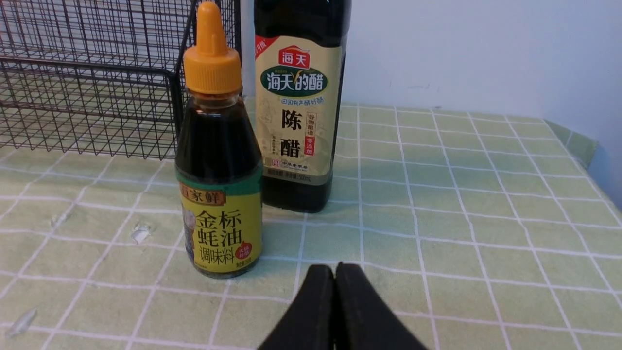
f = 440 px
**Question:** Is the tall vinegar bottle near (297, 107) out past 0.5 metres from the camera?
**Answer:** No

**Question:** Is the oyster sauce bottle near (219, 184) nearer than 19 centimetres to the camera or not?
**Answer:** No

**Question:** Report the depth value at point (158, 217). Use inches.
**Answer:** Roughly 14.8 inches

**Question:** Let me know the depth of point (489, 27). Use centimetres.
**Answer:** Roughly 52.9 centimetres

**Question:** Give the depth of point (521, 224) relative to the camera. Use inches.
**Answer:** Roughly 15.8 inches

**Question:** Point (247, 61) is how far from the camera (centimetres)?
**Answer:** Roughly 56.3 centimetres

